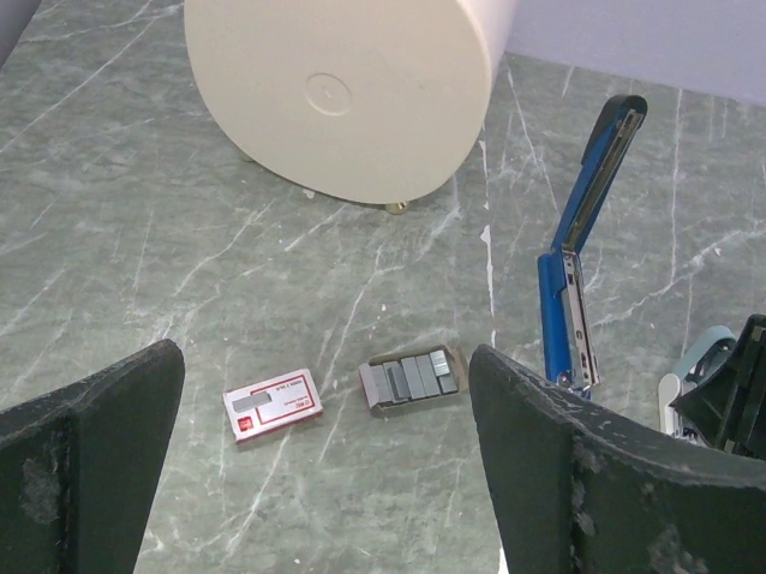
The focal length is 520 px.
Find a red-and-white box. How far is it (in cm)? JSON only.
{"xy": [273, 406], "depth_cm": 38.8}
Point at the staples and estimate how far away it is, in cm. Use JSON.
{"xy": [416, 378], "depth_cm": 42.4}
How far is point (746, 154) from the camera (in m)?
0.63
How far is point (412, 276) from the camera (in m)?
0.48
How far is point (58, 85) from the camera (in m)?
0.51
